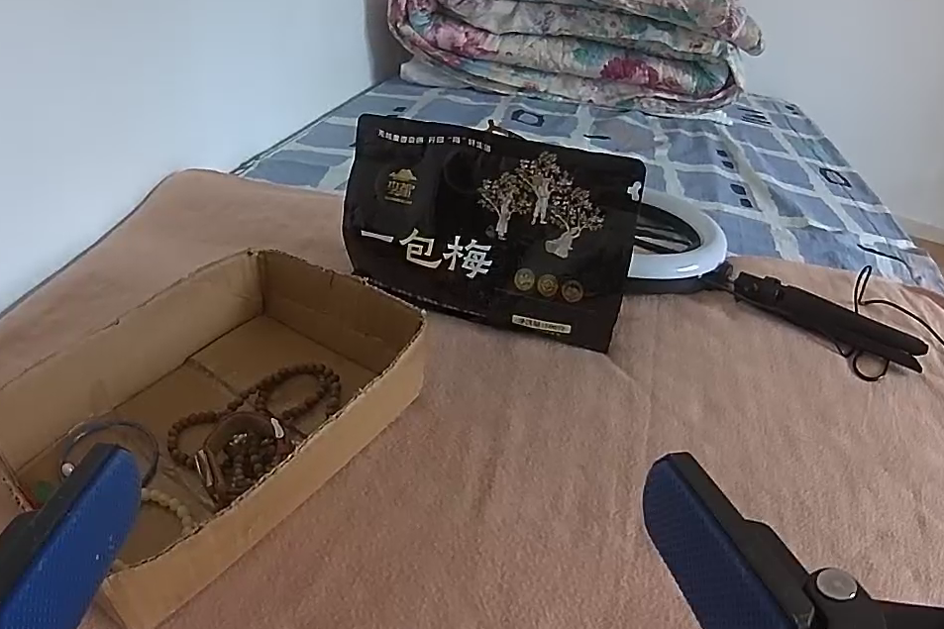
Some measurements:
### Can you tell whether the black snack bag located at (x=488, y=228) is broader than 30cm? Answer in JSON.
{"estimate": false}

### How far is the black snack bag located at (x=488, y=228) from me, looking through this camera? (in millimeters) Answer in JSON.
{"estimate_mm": 470}

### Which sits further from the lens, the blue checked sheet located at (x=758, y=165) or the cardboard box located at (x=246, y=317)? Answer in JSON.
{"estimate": "blue checked sheet"}

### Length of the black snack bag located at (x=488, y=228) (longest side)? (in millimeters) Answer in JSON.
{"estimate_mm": 233}

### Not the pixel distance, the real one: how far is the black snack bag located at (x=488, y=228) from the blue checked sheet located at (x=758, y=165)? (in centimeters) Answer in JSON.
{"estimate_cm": 69}

